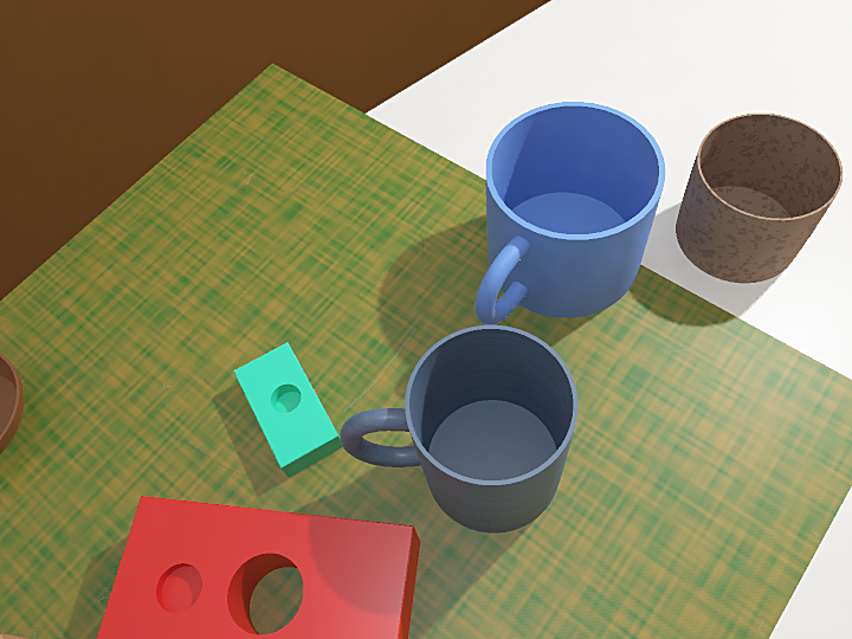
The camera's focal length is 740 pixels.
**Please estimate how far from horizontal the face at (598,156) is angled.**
Approximately 90°.

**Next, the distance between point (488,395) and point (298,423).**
Approximately 9.8 centimetres.

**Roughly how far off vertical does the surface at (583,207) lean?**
Approximately 90°.

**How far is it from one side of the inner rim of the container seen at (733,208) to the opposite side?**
Approximately 6.8 centimetres.

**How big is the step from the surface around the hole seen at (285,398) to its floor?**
Approximately 1.0 centimetres.

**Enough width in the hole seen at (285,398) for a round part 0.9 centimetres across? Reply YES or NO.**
YES.

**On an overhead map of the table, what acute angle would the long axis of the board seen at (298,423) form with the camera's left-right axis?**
Approximately 60°.

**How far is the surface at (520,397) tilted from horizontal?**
Approximately 89°.

